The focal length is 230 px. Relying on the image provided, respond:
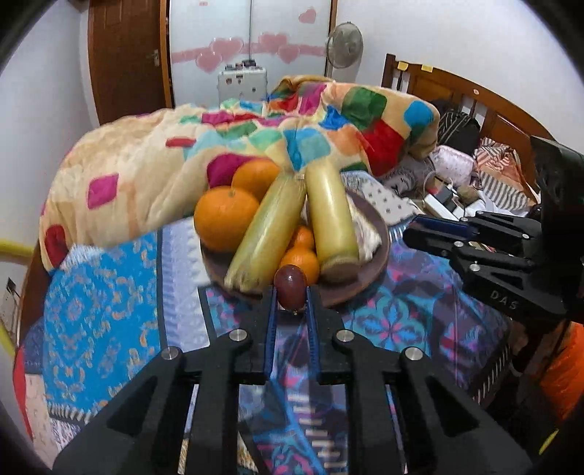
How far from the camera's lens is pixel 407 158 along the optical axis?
2.116 ft

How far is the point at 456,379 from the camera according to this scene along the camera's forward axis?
12.4cm

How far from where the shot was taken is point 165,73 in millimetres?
1228

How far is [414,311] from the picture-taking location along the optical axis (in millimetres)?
180

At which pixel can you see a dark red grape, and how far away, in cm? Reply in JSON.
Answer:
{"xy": [289, 287], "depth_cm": 11.9}

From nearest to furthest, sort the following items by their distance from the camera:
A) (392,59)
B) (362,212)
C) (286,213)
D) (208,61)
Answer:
1. (286,213)
2. (362,212)
3. (392,59)
4. (208,61)

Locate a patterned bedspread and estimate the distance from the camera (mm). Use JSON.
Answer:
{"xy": [402, 314], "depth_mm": 179}

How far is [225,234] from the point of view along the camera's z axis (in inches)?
7.41

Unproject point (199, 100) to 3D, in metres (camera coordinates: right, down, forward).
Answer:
(-0.806, -1.164, 1.556)

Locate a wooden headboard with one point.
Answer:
[475,95]

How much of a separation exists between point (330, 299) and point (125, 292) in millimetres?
207

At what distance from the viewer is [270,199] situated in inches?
7.34

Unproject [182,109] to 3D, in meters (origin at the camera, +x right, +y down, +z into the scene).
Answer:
(-0.449, -0.512, 0.729)

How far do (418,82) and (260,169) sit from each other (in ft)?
4.929

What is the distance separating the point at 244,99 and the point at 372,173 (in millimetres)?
1307

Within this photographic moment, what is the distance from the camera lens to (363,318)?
176 millimetres

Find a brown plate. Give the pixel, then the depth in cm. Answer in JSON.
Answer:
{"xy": [382, 231], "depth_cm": 22.6}

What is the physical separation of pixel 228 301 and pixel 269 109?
0.935 m

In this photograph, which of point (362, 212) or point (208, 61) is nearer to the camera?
point (362, 212)

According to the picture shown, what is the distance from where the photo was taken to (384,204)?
290 millimetres

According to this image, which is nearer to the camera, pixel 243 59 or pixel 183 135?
pixel 183 135
